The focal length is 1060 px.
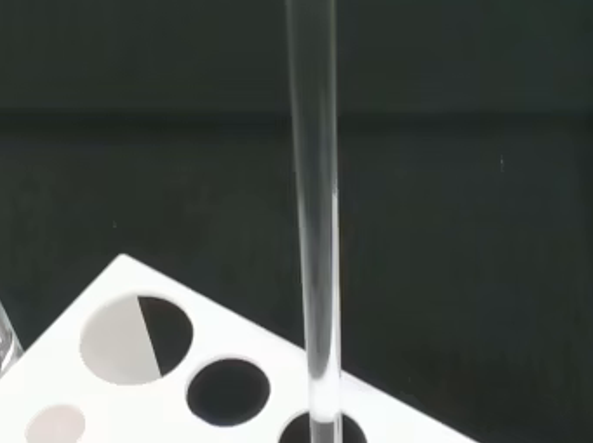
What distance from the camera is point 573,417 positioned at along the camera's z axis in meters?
0.360

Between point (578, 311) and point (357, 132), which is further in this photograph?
point (357, 132)

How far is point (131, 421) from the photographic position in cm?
26.3

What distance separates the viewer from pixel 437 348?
380 mm

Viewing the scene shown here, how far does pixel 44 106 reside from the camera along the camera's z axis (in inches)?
18.70

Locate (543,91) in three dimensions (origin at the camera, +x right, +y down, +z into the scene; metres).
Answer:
(0.104, -0.055, 0.463)

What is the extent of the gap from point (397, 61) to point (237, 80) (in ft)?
0.235

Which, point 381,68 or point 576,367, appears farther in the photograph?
point 381,68

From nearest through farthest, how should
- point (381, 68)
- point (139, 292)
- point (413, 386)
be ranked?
point (139, 292) < point (413, 386) < point (381, 68)

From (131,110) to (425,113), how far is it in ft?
0.421

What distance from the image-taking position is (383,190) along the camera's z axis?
0.431 m

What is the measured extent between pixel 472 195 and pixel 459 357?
0.077m

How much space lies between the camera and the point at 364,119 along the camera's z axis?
0.459 meters

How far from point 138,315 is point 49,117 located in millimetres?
197

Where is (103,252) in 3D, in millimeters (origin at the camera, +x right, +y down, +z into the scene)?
(-77, 12, 417)

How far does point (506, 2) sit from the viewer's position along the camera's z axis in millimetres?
504

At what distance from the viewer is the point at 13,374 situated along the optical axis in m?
0.274
